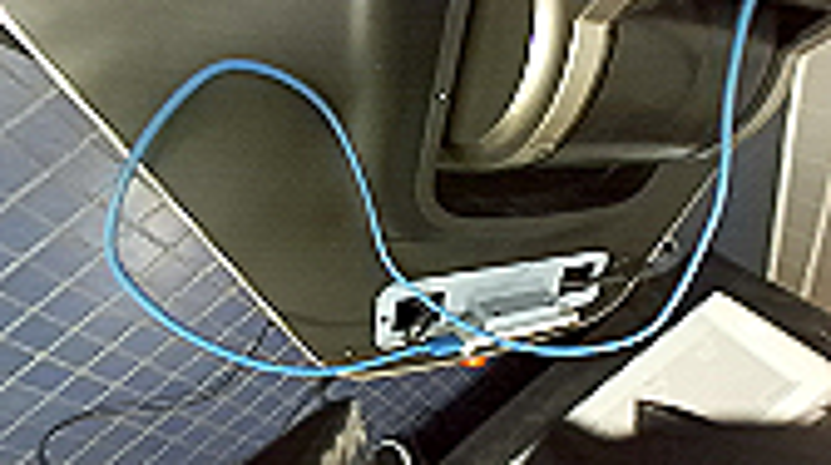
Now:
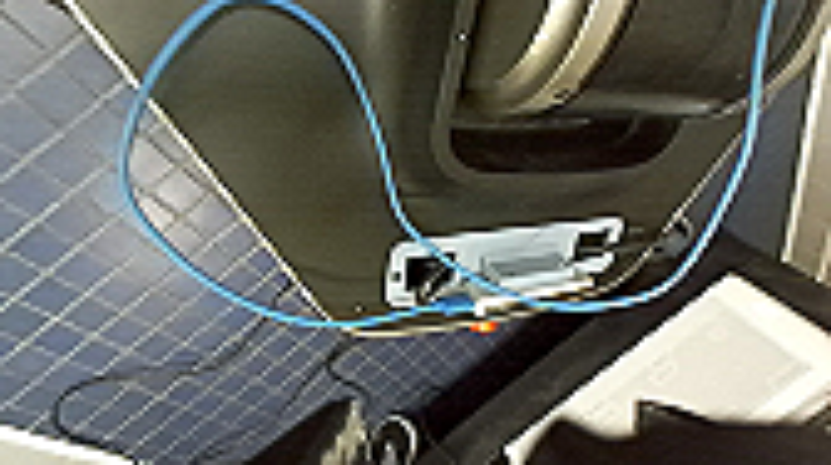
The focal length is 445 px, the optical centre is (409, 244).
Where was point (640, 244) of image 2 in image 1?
[625, 275]
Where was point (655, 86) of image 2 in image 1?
[629, 140]
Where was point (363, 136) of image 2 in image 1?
[348, 186]
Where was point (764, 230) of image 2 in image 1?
[750, 250]
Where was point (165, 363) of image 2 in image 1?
[154, 396]
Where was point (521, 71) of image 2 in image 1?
[500, 132]
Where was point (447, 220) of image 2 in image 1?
[433, 261]
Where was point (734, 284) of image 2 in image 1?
[723, 303]
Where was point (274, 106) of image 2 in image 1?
[261, 164]
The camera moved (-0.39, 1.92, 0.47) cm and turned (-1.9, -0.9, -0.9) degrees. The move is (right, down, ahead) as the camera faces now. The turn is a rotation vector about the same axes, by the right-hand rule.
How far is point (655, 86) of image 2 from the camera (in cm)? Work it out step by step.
Same point in image 1: (629, 140)
Lens distortion: small
Without the rotation = (629, 140) rotated by (1.9, 0.9, 0.9) degrees = (641, 127)
Disparity in y = 127 − 86 = 41 px
Pixels from centre = 127 − 244 = -117 px
Depth = (focal length × move down − pixels from centre × move ahead) ÷ disparity = (445 × 1.92 − (-117) × 0.47) ÷ 41 = (854.4 − (-54.99)) ÷ 41 = 909.39 ÷ 41 = 22.2 cm
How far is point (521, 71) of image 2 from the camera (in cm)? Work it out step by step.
Same point in image 1: (500, 132)
Lens distortion: small
Without the rotation = (500, 132) rotated by (1.9, 0.9, 0.9) degrees = (510, 117)
Disparity in y = 117 − 71 = 46 px
Pixels from centre = 117 − 244 = -127 px
Depth = (focal length × move down − pixels from centre × move ahead) ÷ disparity = (445 × 1.92 − (-127) × 0.47) ÷ 46 = (854.4 − (-59.69)) ÷ 46 = 914.09 ÷ 46 = 19.9 cm
